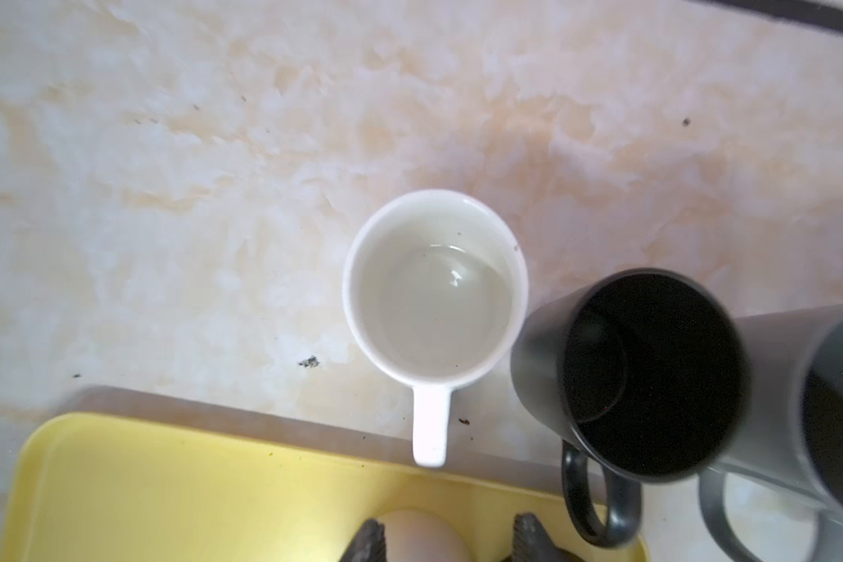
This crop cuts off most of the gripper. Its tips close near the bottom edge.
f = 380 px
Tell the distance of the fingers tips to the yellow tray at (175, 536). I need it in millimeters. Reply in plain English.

The distance from the fingertips to the yellow tray at (175, 536) is 230 millimeters.

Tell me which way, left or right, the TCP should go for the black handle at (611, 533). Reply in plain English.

For alignment with the black handle at (611, 533), the direction of travel is right.

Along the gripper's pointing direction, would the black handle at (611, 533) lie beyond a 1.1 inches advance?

Yes.

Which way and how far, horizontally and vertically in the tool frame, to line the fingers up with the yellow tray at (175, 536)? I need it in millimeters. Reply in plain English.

The sideways and vertical offset from the gripper's axis to the yellow tray at (175, 536) is 166 millimeters left and 129 millimeters down.

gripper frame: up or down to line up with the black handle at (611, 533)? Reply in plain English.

For pointing at the black handle at (611, 533), the required vertical shift in the gripper frame is down.

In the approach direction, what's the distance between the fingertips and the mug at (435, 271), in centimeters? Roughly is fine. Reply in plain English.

In the pointing direction, the distance still to close between the jaws and the mug at (435, 271) is 18 centimeters.

